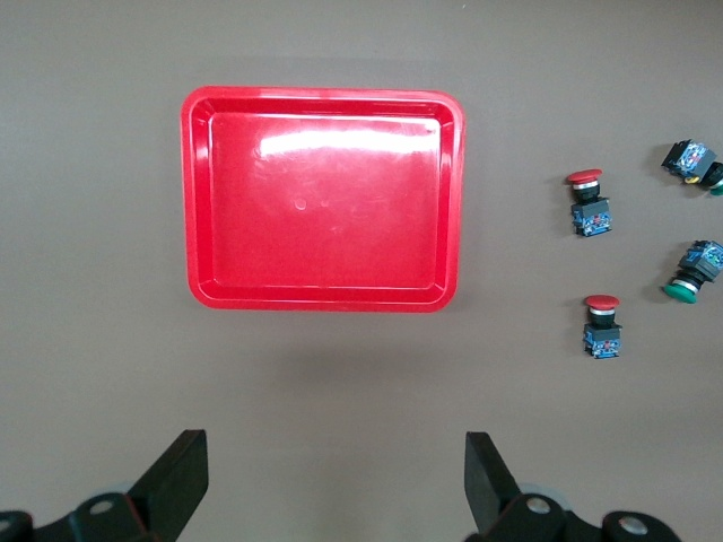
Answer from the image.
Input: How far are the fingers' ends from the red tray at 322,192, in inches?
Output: 16.4
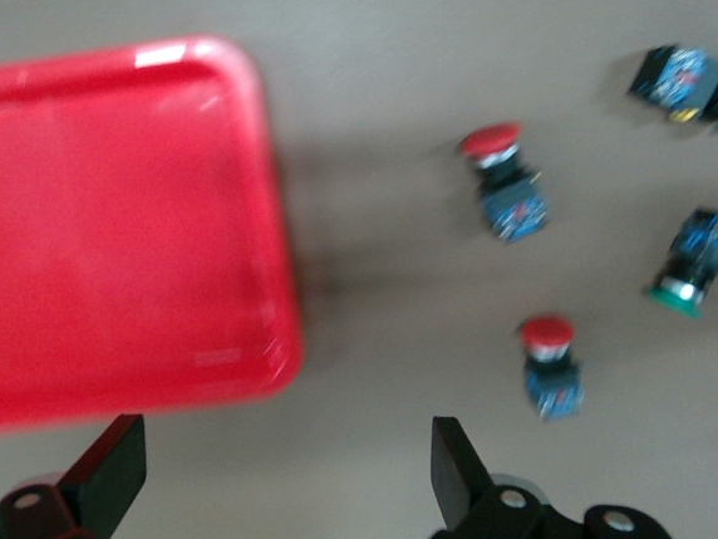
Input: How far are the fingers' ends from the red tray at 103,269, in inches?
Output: 10.4
